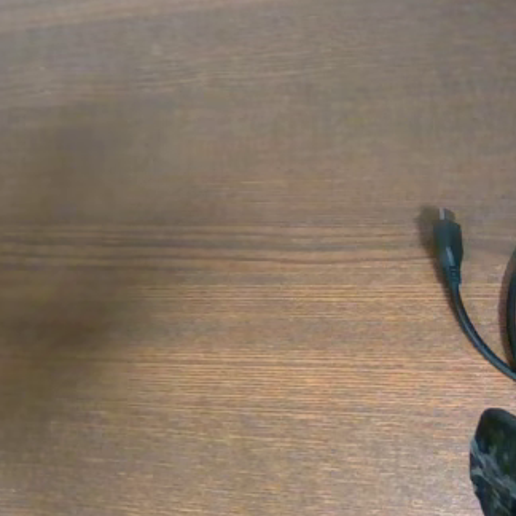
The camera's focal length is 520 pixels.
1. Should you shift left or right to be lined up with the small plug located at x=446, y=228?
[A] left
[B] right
B
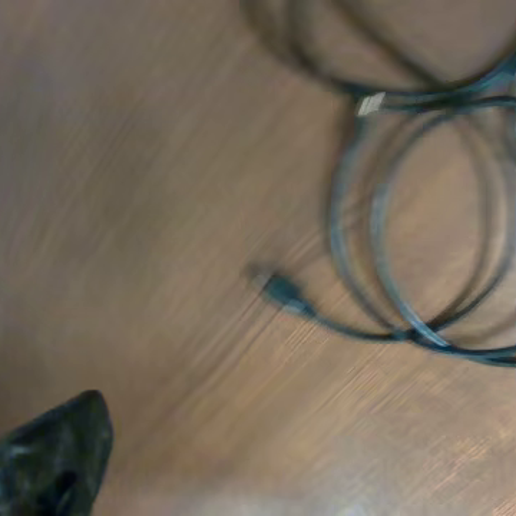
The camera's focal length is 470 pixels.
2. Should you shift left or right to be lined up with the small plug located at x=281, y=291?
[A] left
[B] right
A
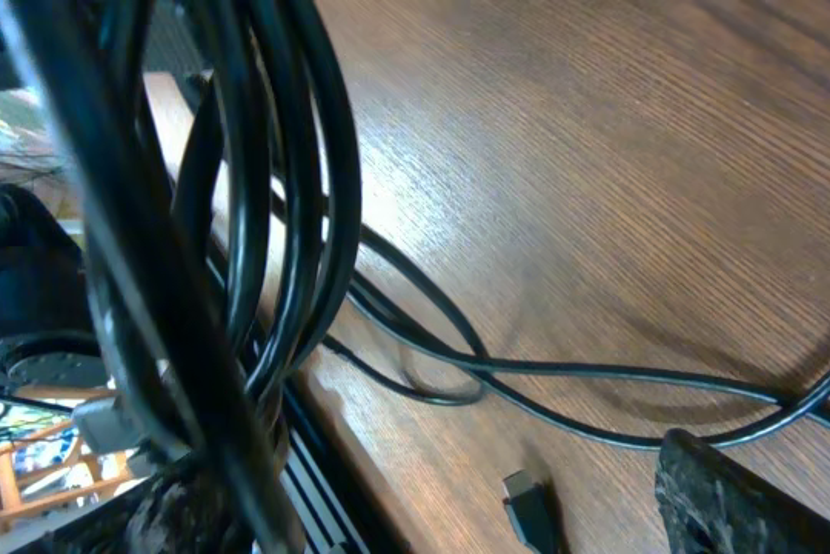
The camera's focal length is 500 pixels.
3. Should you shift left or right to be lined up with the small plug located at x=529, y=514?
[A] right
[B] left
A
